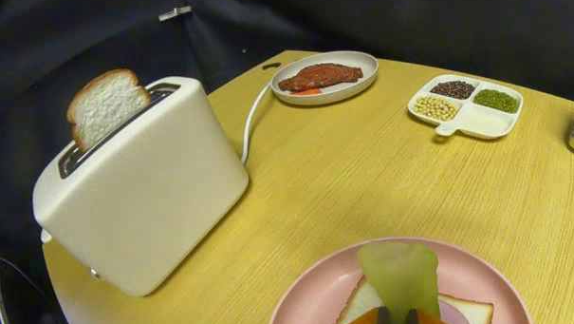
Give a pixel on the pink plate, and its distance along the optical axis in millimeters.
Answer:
[300, 308], 222 millimeters

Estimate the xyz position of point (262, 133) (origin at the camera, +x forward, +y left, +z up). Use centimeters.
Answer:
(49.0, 4.1, 5.1)

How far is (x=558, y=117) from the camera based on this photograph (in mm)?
338

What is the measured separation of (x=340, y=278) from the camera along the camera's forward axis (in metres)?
0.24

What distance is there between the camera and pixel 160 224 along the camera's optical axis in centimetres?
29.4

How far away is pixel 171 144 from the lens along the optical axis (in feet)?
0.92

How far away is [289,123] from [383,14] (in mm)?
357

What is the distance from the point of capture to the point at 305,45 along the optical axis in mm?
804

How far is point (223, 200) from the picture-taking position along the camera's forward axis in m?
0.35

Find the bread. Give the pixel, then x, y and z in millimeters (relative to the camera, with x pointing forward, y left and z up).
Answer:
(472,317), at (168, -124, -131)

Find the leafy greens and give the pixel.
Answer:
(401, 275)

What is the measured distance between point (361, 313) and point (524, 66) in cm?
56.1

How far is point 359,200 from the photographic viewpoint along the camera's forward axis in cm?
32.6

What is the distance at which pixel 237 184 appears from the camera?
1.183ft

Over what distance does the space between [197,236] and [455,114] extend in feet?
1.25

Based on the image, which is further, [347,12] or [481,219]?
[347,12]

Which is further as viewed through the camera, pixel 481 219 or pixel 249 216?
pixel 249 216

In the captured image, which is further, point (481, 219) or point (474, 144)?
point (474, 144)

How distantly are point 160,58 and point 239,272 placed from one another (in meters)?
0.85

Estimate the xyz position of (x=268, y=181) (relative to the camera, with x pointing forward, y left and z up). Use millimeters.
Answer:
(391, 23, -28)
